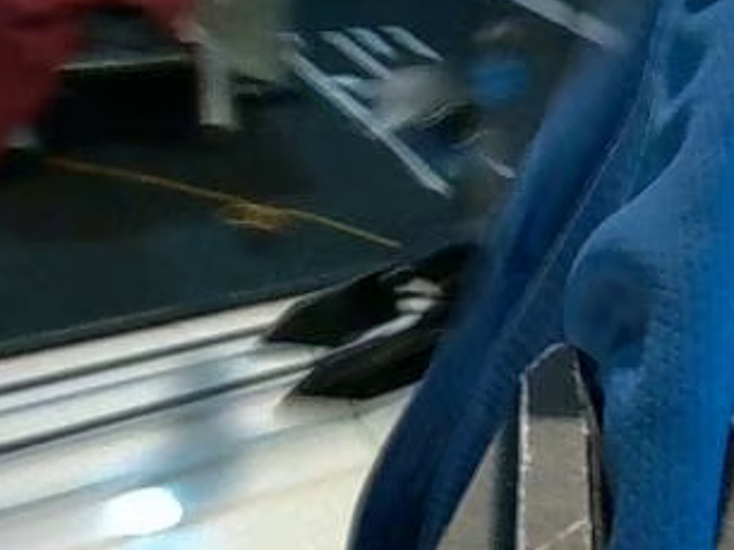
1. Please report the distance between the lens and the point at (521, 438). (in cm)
~8.1cm
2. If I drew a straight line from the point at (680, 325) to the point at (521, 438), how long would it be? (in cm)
~1.6cm
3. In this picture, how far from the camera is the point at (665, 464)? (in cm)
~7.2cm
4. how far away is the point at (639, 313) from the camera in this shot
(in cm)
~8.3cm
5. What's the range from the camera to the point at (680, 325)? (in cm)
~7.7cm
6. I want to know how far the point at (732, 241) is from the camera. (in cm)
~8.0cm
